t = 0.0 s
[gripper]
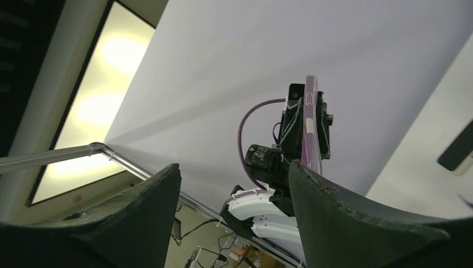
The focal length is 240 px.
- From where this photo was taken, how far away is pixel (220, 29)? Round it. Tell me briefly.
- About 85 cm from the camera.
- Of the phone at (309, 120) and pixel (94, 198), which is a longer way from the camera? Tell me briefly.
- Pixel (94, 198) is deeper.
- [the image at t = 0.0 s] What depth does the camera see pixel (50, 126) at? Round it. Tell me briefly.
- Around 201 cm.
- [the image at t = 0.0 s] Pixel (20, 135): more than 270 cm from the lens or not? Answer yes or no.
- no
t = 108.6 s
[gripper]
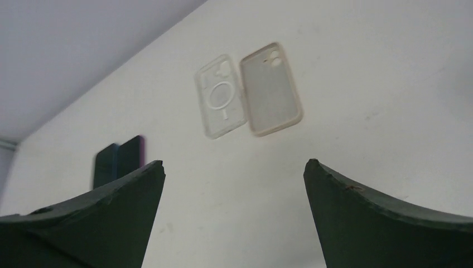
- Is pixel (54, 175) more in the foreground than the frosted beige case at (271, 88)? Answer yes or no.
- no
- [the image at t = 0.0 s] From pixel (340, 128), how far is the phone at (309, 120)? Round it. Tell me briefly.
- 67 cm
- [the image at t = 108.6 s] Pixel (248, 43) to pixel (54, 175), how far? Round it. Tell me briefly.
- Around 57 cm.
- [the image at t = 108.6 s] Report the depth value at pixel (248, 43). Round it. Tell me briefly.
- The depth is 43 cm.
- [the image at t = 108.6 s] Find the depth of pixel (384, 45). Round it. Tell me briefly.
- 30 cm from the camera.
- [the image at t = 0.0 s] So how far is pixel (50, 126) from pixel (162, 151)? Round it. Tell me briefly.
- Best guess: 170 cm.
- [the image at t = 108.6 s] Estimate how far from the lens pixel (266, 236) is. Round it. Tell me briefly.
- 28 cm.
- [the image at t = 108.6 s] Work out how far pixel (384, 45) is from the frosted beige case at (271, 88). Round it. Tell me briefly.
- Around 15 cm.
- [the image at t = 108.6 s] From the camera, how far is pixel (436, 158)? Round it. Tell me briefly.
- Close to 23 cm.
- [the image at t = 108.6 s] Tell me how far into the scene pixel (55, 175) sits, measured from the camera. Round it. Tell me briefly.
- 59 cm or so.
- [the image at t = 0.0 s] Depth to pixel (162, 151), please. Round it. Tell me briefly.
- It's 92 cm away.
